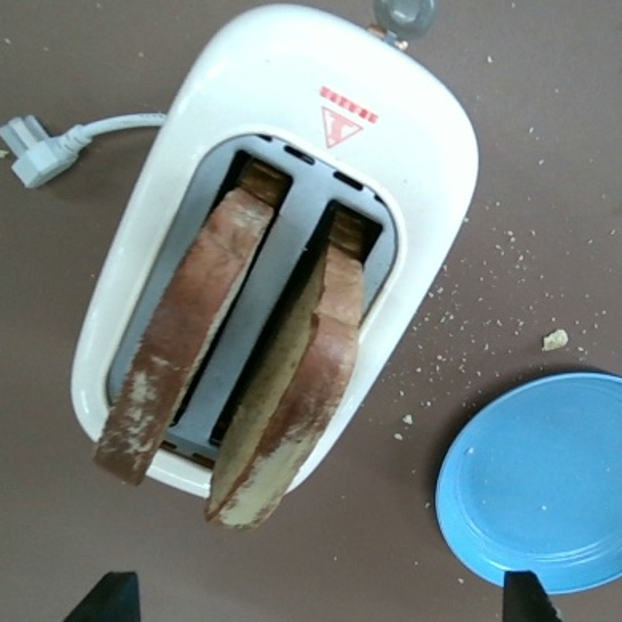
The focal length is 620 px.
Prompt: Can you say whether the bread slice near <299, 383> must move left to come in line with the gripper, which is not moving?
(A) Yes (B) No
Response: B

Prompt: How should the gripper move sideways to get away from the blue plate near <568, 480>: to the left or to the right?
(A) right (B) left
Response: B

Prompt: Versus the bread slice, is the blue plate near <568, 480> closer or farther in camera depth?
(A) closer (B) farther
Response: B

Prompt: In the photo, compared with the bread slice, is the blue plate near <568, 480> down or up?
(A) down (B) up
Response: A

